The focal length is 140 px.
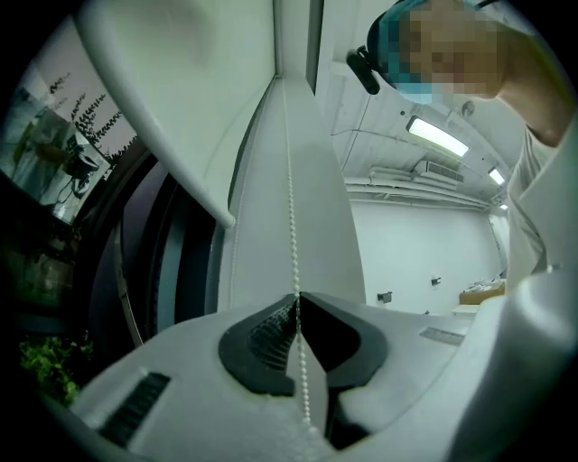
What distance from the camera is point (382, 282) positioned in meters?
1.50

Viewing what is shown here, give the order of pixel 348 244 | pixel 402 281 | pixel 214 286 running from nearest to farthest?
pixel 214 286 < pixel 348 244 < pixel 402 281

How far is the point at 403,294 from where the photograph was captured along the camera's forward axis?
1413mm

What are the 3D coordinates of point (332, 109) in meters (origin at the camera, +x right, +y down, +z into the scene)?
(0.389, -1.132, 0.997)

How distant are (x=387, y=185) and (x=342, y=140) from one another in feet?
2.78

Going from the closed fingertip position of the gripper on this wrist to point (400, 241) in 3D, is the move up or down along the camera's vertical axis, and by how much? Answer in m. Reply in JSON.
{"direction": "down", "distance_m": 0.111}

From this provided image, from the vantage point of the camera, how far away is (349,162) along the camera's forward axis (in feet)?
5.30

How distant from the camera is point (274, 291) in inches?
7.29

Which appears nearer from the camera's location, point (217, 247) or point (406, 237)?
point (217, 247)

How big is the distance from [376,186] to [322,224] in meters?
1.86

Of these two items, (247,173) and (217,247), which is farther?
(247,173)

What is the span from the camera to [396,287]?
1461mm

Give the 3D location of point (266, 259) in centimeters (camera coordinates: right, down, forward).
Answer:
(-3.6, 4.4, 20.0)

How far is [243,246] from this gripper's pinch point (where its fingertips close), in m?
0.13

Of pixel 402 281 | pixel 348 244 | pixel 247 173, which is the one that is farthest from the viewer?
pixel 402 281

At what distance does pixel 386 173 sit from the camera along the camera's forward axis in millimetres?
1582

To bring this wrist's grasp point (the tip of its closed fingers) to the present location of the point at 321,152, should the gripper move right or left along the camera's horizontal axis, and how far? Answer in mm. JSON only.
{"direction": "right", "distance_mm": 63}

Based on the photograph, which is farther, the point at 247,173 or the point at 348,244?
the point at 247,173

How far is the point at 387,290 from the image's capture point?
4.783 feet

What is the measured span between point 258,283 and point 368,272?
175.9 cm

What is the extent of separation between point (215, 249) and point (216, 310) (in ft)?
0.29

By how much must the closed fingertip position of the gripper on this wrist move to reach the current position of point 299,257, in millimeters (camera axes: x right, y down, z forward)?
(4, -13, 89)

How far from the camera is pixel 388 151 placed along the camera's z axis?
136.8 cm

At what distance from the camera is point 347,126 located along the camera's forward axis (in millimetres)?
1153

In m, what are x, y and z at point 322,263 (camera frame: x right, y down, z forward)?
(0.047, 0.050, 0.197)

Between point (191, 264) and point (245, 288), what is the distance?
3.23 inches

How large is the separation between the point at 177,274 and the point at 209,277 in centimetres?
4.4
